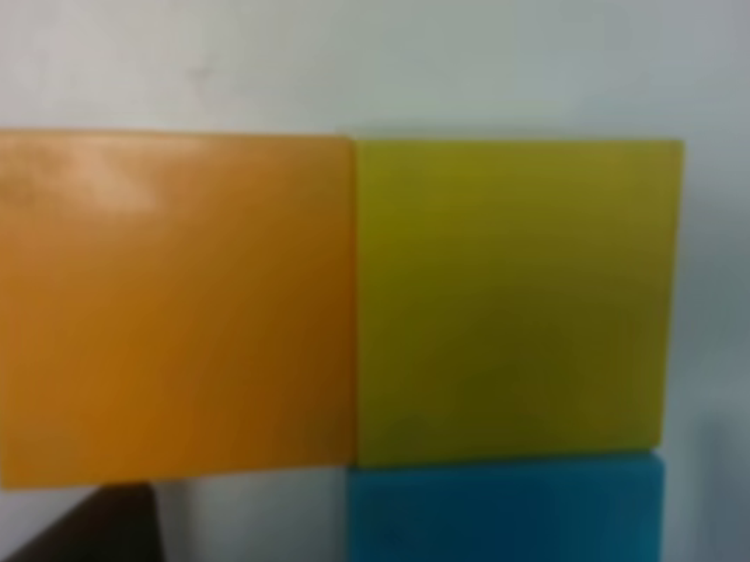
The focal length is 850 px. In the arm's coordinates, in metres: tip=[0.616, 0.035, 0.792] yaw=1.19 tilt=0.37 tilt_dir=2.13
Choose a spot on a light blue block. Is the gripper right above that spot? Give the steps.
Light blue block: at (541, 545)
Where the gripper would land: (445, 510)
Gap right in the picture ≈ 0.009 m
Gap up in the picture ≈ 0.000 m
Picture right, in the arm's axes = (cos(yaw), sin(yaw)) = (cos(1.19), sin(1.19)) = (0.372, 0.928)
Picture up, in the arm's axes = (-sin(yaw), cos(yaw)) = (-0.928, 0.372)
Move = gap right × picture right + gap up × picture up = 0.009 × (0.372, 0.928) + 0.000 × (-0.928, 0.372) = (0.003, 0.008) m
New position = tip + move = (0.616, 0.035) + (0.003, 0.008) = (0.619, 0.043) m
Distance to move = √(0.003² + 0.008²) = 0.009 m
Lined up (within 0.02 m)? 0.009 < 0.02, so yes
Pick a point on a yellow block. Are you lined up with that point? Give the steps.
Yellow block: at (516, 261)
Where the gripper would land: (445, 510)
Gap right in the picture ≈ 0.005 m
Gap up in the picture ≈ 0.036 m
Picture right, in the arm's axes = (cos(yaw), sin(yaw)) = (cos(1.19), sin(1.19)) = (0.372, 0.928)
Picture up, in the arm's axes = (-sin(yaw), cos(yaw)) = (-0.928, 0.372)
Move = gap right × picture right + gap up × picture up = 0.005 × (0.372, 0.928) + 0.036 × (-0.928, 0.372) = (-0.032, 0.018) m
New position = tip + move = (0.616, 0.035) + (-0.032, 0.018) = (0.584, 0.053) m
Distance to move = √((-0.032)² + 0.018²) = 0.037 m
Lined up (within 0.02 m)? 0.037 ≥ 0.02, so no
